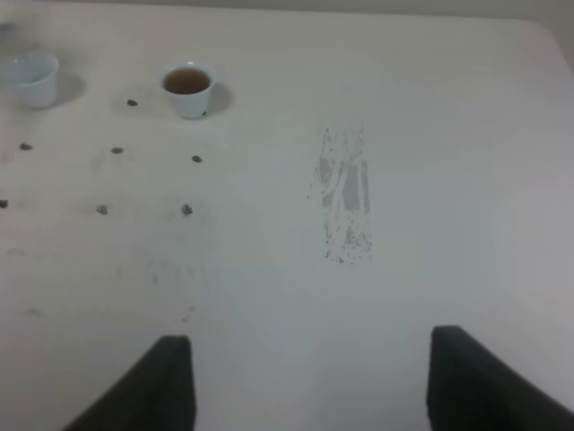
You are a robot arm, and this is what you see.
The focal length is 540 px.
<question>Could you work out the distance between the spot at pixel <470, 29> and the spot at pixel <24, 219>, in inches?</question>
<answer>approx 21.7 in</answer>
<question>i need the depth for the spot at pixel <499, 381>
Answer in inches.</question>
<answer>3.6 in.</answer>
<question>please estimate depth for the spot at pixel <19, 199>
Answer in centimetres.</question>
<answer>48.0 cm or so.</answer>
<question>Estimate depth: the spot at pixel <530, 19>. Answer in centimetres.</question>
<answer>69.3 cm.</answer>
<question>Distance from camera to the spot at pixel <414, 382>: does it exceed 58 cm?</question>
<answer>No</answer>
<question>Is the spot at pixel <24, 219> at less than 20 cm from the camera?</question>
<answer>No</answer>
